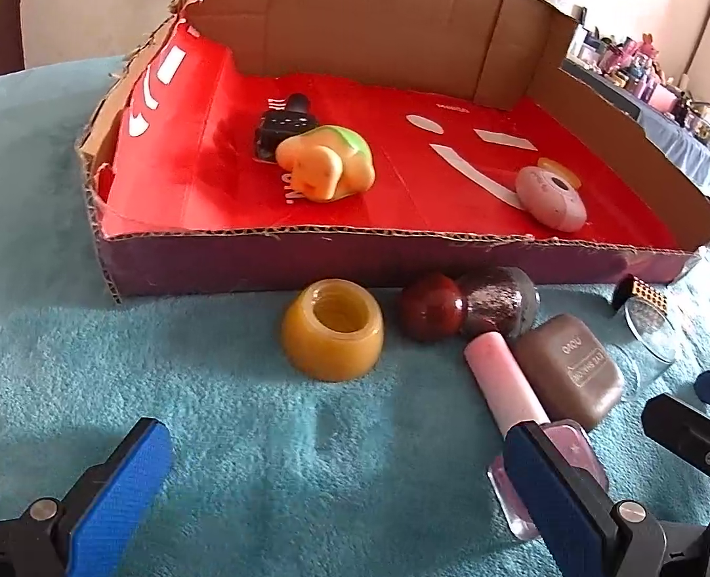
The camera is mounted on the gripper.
Q1. From this vantage point, how far off is point (146, 392)? [cm] Number only.
A1. 11.5

Q2. How far is point (401, 239) from where the picture was taken? [cm] Number only.
A2. 13.2

Q3. Judge whether point (37, 298) lies more than 30 cm away from the camera. Yes or no?
A3. no

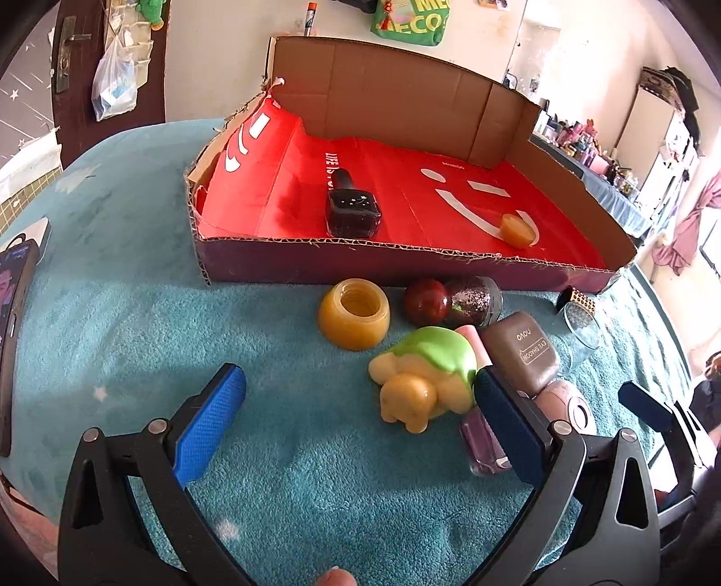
Q4. From this vantage point, how far off is point (216, 71)? [cm] Number only.
A4. 87.9

Q5. How far is point (399, 506) from where the picture was taken? [cm] Number only.
A5. 8.4

Q6. Judge whether point (508, 217) lies more than 10 cm away from the camera. Yes or no?
A6. yes

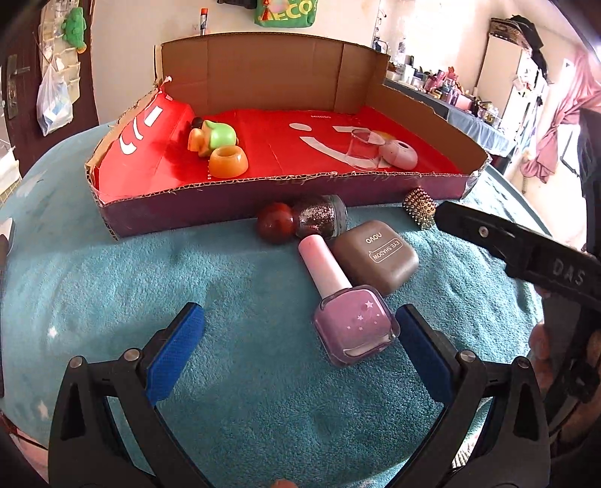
Q7. From this vantage point, how far off is point (334, 386)? [cm] Number only.
A7. 9.3

Q8. How far is point (426, 293) from where the picture was taken? [cm] Number only.
A8. 13.6

Q9. Judge whether point (418, 388) lies more than 20 cm away from the camera. Yes or no?
A9. no

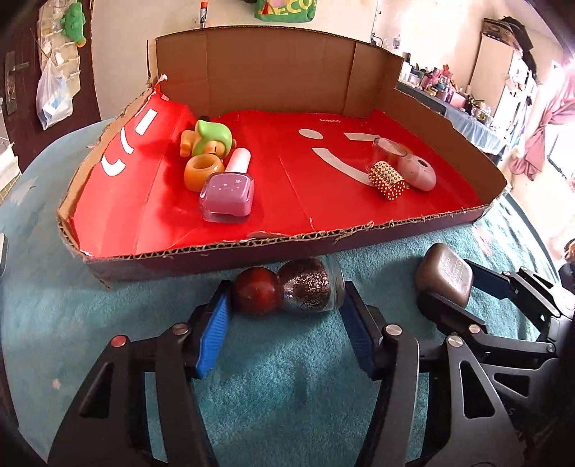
Q10. From this vantage point, how far off is point (414, 86)? [cm] Number only.
A10. 104.5

Q11. How far is point (296, 131) from where the picture was taken? [cm] Number only.
A11. 26.1

Q12. Judge whether point (376, 87) lies more than 60 cm away from the camera. Yes or no?
A12. no

